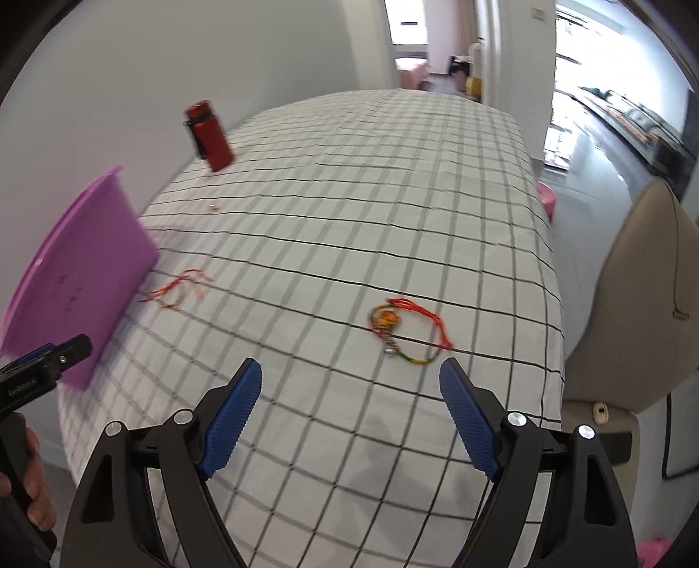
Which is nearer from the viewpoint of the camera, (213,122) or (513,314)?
(513,314)

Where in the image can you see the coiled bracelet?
(406,332)

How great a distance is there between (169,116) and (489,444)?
925 mm

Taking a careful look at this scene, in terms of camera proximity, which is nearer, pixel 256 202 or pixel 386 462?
pixel 386 462

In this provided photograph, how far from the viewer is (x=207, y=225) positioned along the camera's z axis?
0.41 metres

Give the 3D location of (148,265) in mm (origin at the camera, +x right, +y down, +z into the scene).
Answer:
(-345, -57, 364)

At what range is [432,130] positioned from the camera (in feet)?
1.59

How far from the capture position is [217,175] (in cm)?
53.1

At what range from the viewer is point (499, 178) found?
14.14 inches

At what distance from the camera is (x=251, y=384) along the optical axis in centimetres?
10.2

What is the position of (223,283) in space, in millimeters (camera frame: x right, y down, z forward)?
(-163, -21, 320)

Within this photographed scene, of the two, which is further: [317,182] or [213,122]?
[213,122]

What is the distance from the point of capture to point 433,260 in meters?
0.29

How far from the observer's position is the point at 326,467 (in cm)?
18.8

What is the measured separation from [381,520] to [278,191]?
465 millimetres

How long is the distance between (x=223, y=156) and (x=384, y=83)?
168.4cm

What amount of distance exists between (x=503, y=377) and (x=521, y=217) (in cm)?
23.2

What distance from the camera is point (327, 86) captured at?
1192 millimetres
